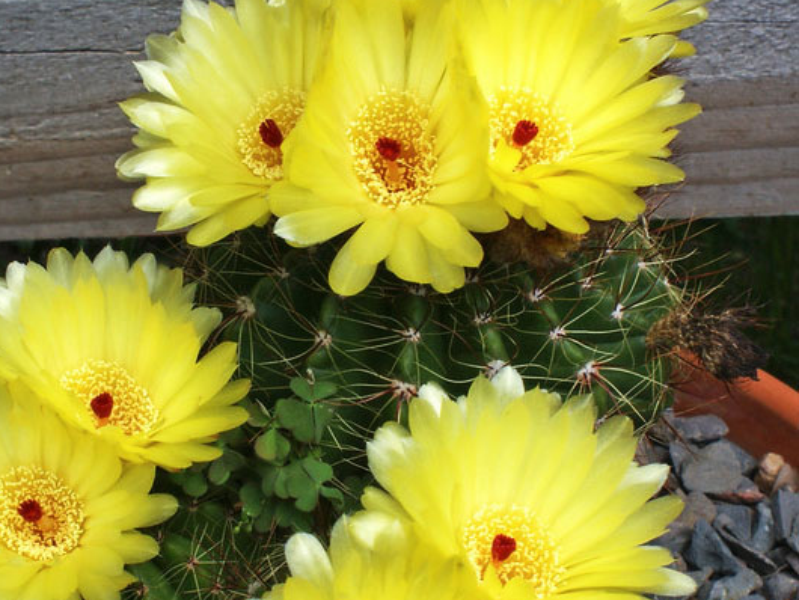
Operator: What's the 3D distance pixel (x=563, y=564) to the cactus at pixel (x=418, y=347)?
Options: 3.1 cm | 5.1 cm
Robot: 5.1 cm
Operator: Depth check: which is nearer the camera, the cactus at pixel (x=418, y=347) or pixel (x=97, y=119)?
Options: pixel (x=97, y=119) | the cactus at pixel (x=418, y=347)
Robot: the cactus at pixel (x=418, y=347)
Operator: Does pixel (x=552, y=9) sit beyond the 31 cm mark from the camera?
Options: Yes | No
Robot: Yes
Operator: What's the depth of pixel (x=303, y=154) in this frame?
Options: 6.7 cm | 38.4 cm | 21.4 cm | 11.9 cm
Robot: 38.4 cm
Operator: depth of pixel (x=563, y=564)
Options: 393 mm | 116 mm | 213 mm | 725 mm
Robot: 393 mm
